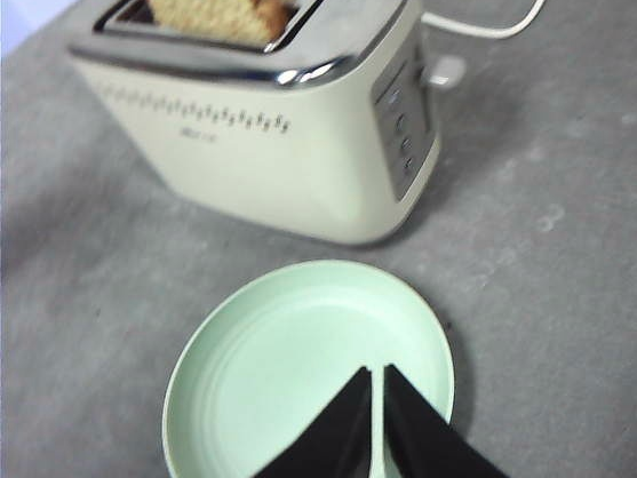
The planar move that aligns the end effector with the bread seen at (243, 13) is 8.3 cm left and 9.7 cm up.
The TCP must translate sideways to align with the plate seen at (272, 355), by 7.8 cm left.
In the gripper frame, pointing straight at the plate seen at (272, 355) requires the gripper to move down.
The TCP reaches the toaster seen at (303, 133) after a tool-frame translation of 4.5 cm left, 2.8 cm up and 22.4 cm forward.
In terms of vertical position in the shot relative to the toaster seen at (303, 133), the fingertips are further down.
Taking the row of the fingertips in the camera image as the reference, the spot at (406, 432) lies below it.
